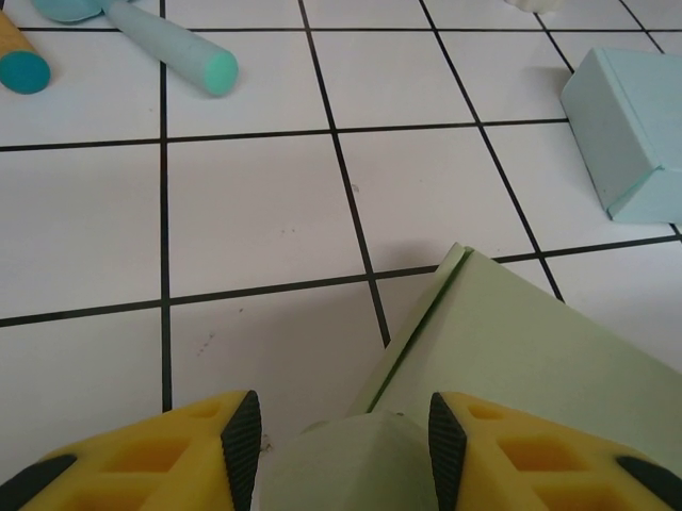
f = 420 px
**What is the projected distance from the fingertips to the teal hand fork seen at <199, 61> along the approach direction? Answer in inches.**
7.4

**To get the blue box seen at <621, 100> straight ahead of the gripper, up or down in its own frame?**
up

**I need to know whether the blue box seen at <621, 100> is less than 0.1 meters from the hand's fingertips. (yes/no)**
No.

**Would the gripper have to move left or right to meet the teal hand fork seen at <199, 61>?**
left

